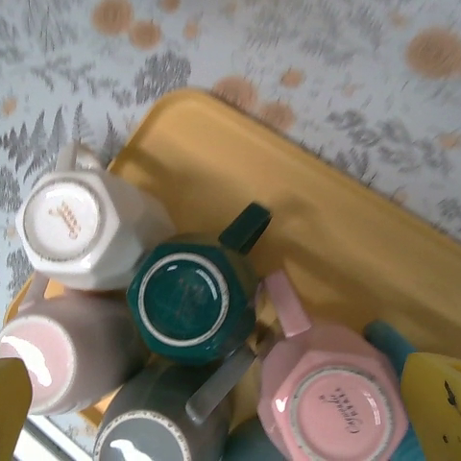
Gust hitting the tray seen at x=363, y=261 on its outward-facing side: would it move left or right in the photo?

left

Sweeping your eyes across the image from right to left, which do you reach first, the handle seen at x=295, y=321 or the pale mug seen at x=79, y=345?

the handle

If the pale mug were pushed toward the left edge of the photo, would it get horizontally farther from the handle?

yes

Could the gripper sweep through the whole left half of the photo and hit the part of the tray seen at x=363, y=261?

no

